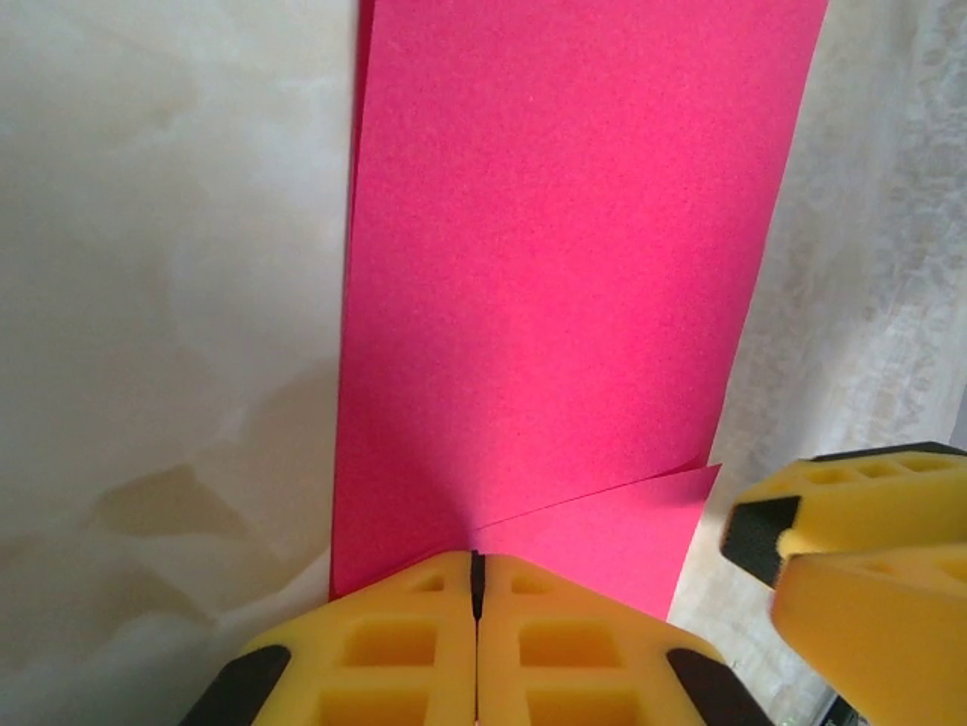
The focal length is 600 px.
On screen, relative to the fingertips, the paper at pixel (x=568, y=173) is higher.
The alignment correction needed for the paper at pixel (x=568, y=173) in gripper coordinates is 1.3 cm right and 5.9 cm up.
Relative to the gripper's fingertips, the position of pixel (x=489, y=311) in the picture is higher.
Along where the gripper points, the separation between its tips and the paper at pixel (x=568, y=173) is 2.4 cm.
